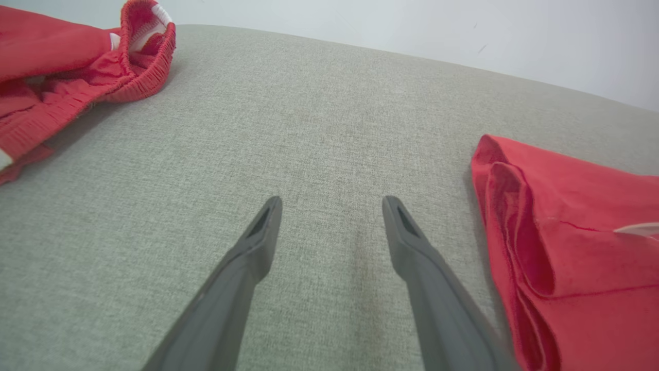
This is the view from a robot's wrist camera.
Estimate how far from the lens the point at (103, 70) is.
Approximately 18.9 cm.
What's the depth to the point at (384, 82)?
Approximately 25.9 cm.
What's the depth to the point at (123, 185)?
Roughly 14.7 cm.
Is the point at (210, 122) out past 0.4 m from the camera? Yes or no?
No
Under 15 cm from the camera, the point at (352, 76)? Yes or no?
No
